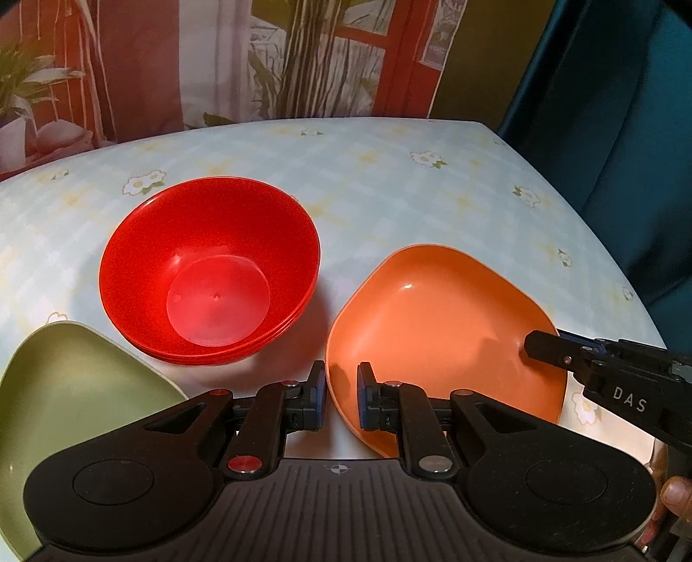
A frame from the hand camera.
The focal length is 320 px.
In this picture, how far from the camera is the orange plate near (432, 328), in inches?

7.5 in

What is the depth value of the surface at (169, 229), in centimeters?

16.7 cm

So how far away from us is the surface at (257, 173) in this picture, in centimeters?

27.0 cm

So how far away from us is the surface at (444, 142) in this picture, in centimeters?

37.5 cm

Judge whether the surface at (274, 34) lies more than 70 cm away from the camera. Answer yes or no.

no

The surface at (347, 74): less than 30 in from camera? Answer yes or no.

yes

